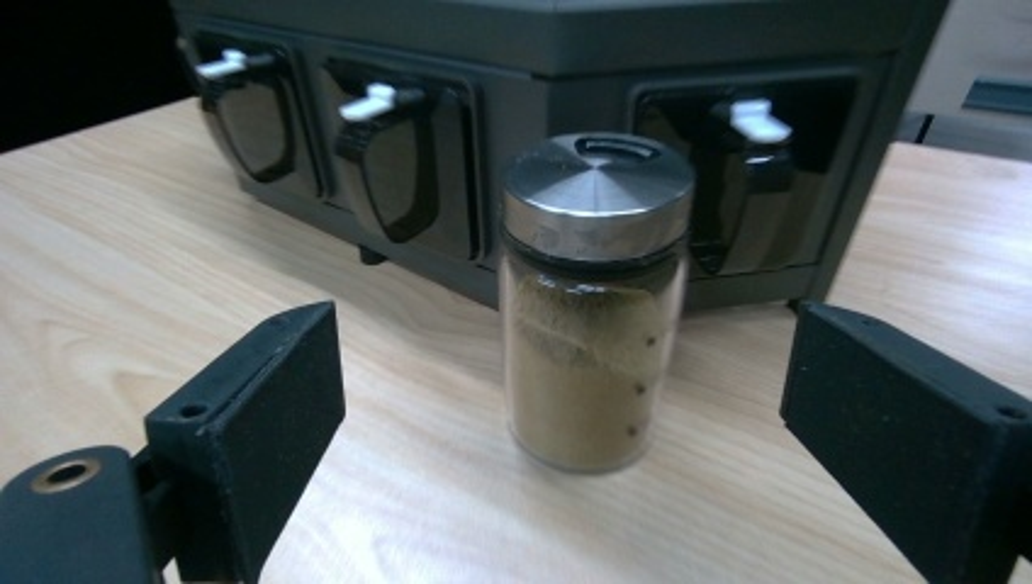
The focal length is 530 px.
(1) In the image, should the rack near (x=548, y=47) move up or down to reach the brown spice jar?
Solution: down
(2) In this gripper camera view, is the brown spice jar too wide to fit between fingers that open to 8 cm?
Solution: No
